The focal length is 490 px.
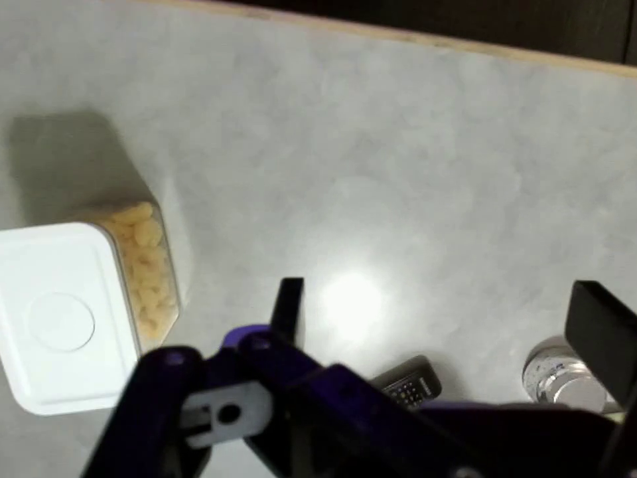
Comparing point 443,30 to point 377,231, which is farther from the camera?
point 443,30

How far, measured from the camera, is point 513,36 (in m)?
1.116

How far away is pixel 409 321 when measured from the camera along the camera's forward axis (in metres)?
0.585

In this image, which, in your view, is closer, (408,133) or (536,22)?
(408,133)

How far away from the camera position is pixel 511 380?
0.608m

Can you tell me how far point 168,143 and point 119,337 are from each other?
8.69 inches

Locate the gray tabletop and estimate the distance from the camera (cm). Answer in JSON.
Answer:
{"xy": [423, 159], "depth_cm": 52.8}

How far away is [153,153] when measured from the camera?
0.532m

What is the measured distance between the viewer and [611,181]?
1.700 feet

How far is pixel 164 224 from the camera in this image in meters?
0.551

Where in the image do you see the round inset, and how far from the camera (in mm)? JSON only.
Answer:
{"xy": [60, 321], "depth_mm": 399}

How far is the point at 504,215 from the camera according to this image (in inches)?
21.44

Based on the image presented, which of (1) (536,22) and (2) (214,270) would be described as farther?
(1) (536,22)

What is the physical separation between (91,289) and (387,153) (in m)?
0.316

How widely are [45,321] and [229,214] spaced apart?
0.211 metres

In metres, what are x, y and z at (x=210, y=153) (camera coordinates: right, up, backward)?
(-0.116, 0.092, -0.532)

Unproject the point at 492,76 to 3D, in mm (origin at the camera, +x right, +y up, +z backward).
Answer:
(181, 168, -496)

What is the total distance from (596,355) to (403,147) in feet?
1.349

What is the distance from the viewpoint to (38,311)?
398mm
